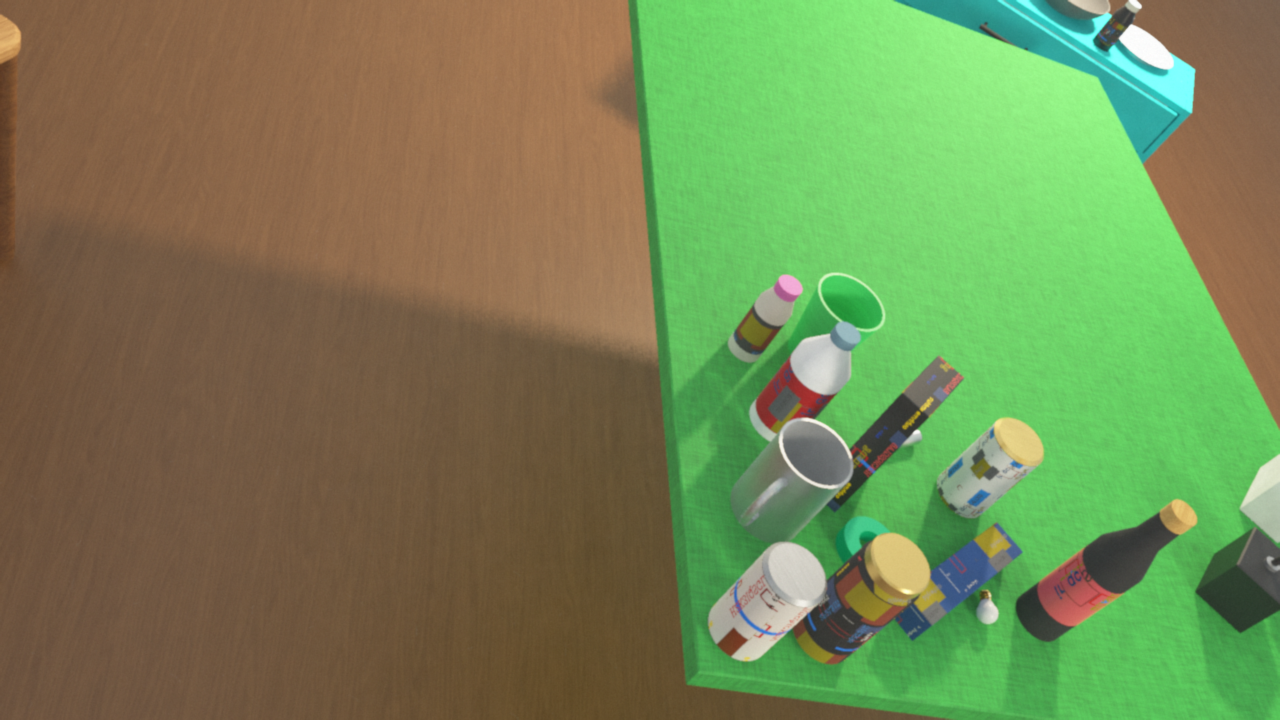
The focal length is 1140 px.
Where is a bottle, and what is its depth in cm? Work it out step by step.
Location: (806, 380)
Opposite edges: (785, 362), (830, 400)
Size in the image = √((830 − 785)² + (400 − 362)²) = 59 px
Real size ≈ 6.4 cm
Distance from the camera = focal length × real size / size in the image = 1140 × 6.4 / 59 = 123.7 cm
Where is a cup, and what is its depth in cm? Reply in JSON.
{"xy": [844, 305], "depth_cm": 140.7}
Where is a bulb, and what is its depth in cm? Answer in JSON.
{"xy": [986, 608], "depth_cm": 124.1}
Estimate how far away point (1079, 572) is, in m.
1.207
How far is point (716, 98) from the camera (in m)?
1.704
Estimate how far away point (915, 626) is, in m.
1.187
